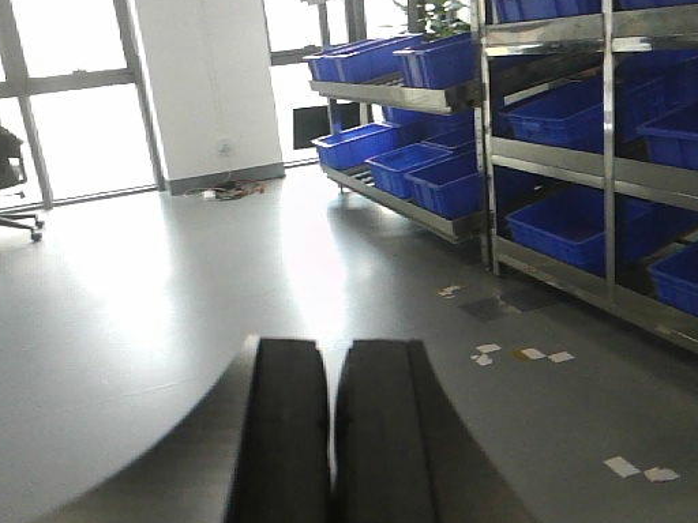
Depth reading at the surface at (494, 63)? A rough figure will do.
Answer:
Looks like 8 feet.
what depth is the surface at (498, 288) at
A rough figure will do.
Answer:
Looks like 9 feet.
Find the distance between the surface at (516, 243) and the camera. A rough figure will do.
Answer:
Its depth is about 8 feet.
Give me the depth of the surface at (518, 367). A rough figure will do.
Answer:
Estimated at 7 feet.
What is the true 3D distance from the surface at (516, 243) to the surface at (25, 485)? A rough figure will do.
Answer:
~6 feet
